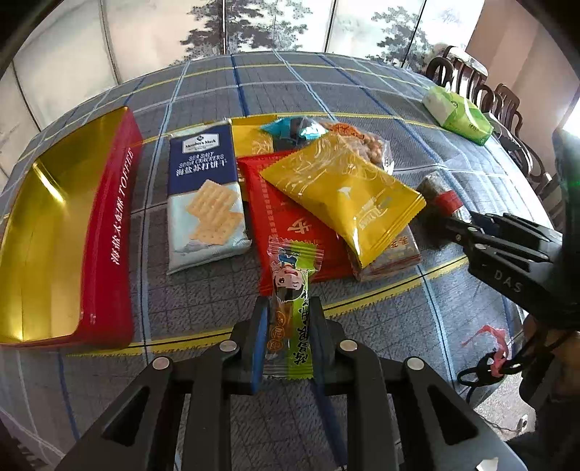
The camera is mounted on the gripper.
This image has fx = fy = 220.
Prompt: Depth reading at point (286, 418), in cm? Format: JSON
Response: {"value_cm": 9.8}

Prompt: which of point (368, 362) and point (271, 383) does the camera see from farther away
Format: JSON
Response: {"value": "point (271, 383)"}

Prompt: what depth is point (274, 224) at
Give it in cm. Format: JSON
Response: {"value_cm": 14.0}

